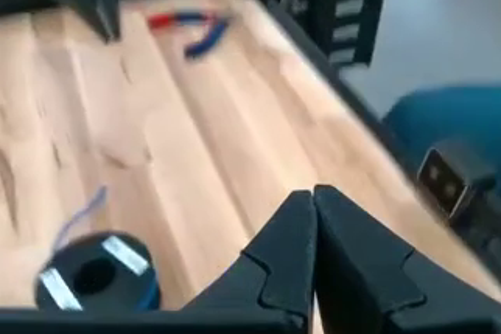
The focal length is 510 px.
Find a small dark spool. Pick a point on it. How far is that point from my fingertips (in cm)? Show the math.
Where the fingertips would meet: at (318, 210), depth ≈ 11.0 cm
Small dark spool: at (97, 280), depth ≈ 30.9 cm
Ahead = object depth - fingertip depth = 30.9 - 11.0 = 19.9 cm
Right of the fingertips ≈ -11.7 cm
Down from the fingertips ≈ 7.8 cm
Distance = sqrt(ahead^2 + right^2 + down^2) = sqrt(19.9^2 + (-11.7)^2 + 7.8^2) = 24.4 cm
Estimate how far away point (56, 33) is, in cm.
56.7
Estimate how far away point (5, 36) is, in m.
0.558
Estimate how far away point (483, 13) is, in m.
2.281
